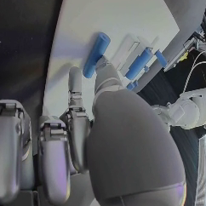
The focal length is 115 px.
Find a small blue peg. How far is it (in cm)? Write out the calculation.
Pixel: (97, 55)
Opposite edges: (84, 76), (105, 34)
Span in the image = sqrt((105 - 84)**2 + (76 - 34)**2) = 47 px
True span ~ 5.2 cm
Depth = focal length * true span / span in the image = 115 * 5.2 / 47 = 12.7 cm
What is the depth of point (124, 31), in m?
0.139
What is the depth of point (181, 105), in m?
0.334
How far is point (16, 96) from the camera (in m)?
0.108
